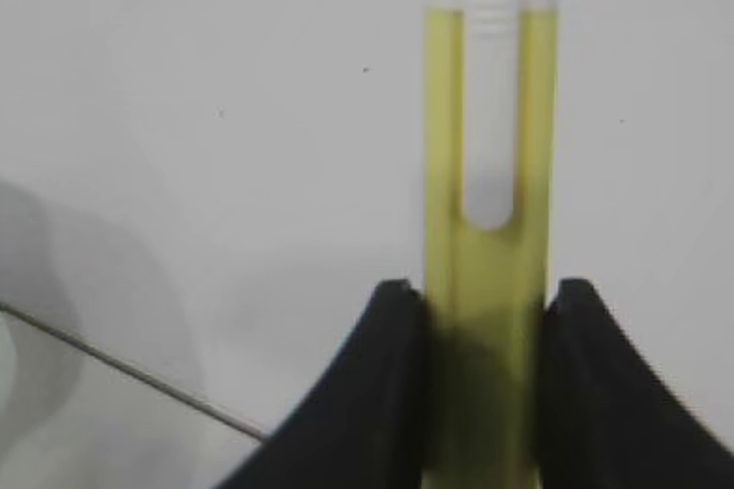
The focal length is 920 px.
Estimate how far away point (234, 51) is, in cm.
42.0
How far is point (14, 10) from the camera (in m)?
0.429
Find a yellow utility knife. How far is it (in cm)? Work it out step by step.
Pixel: (493, 17)
Endpoints: (425, 246), (546, 248)
Apparent span = sqrt((546 - 425)**2 + (248 - 246)**2) = 121 px
True span ~ 1.4 cm
Distance = focal length * true span / apparent span = 920 * 1.4 / 121 = 10.6 cm
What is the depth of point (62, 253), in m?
0.329
